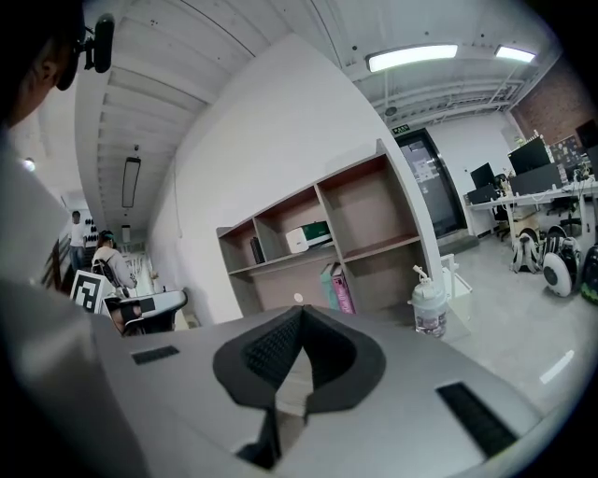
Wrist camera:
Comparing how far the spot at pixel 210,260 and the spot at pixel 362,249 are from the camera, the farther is the spot at pixel 210,260.
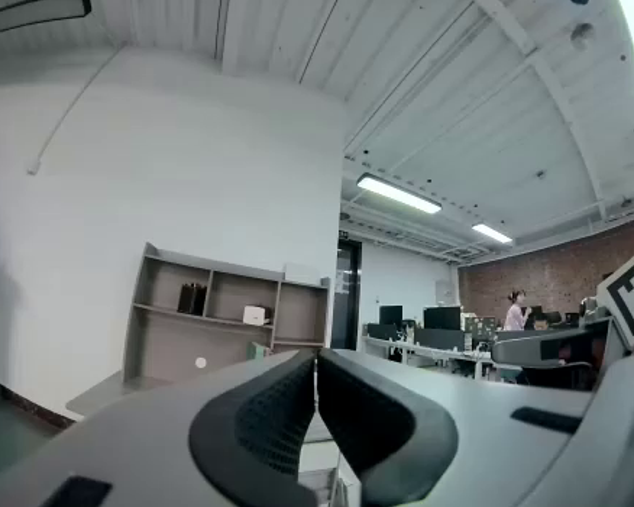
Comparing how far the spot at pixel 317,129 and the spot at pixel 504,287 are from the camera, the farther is the spot at pixel 504,287.
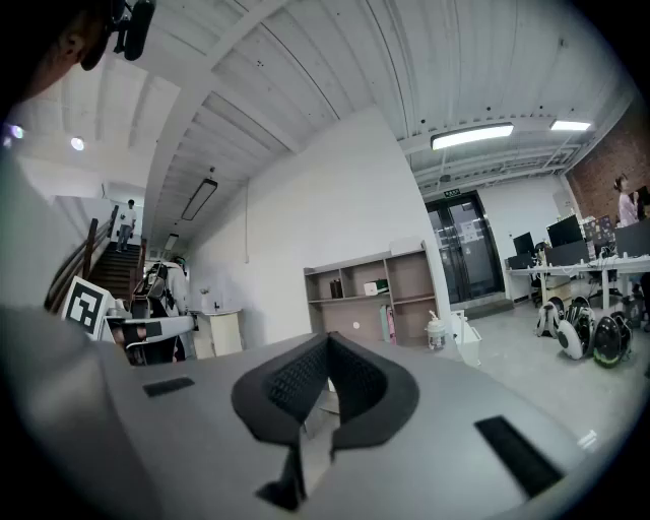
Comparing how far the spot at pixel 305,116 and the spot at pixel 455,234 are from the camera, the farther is the spot at pixel 455,234.
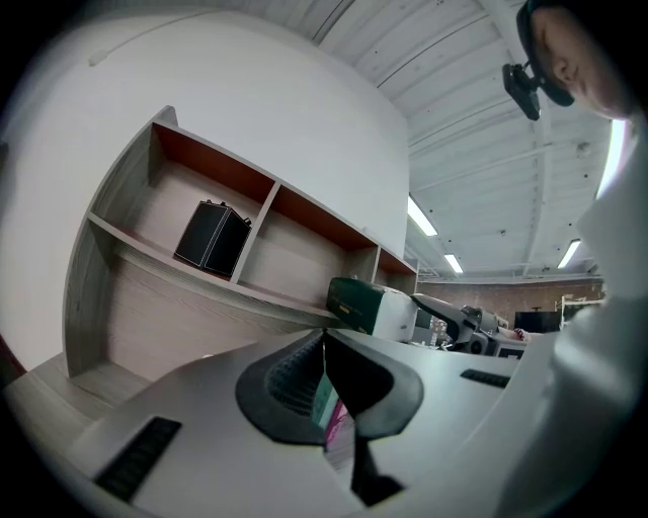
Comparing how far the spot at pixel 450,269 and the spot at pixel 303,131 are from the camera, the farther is the spot at pixel 450,269.
